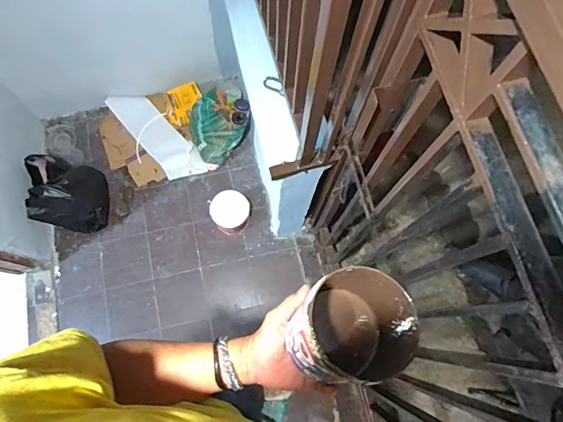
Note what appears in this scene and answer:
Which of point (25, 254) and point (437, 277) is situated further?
point (437, 277)

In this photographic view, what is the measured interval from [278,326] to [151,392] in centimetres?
16.7

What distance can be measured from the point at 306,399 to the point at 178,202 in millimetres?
1169

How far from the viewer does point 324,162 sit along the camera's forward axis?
1.174 meters

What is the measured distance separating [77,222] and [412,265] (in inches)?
63.04

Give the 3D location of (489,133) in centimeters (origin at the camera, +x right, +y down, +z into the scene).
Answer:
(28.0, -10.5, 53.3)

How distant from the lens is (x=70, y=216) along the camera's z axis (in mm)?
1744

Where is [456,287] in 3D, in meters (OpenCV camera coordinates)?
(0.921, 0.405, 2.068)

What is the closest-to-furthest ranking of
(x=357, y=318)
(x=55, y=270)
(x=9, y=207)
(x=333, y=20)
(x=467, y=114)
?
(x=357, y=318) → (x=467, y=114) → (x=333, y=20) → (x=9, y=207) → (x=55, y=270)

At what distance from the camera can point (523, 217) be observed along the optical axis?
1.618 ft

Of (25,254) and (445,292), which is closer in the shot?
(25,254)

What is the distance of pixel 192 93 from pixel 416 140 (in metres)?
1.615

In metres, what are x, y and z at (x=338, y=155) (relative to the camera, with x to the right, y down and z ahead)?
(0.171, -0.168, 1.159)

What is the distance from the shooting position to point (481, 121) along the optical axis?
20.96 inches

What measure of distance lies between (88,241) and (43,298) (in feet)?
1.049

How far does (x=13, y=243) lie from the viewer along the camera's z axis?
1508 mm

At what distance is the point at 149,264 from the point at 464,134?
1671mm

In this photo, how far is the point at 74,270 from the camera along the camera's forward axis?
5.867ft

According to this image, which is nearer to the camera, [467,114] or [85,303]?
[467,114]

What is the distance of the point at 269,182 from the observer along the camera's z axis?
2.055 meters

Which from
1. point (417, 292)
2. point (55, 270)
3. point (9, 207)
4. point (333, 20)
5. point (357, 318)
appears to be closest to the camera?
point (357, 318)

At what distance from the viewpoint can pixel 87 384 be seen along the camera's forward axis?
12.00 inches

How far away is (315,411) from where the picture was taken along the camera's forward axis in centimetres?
178.9
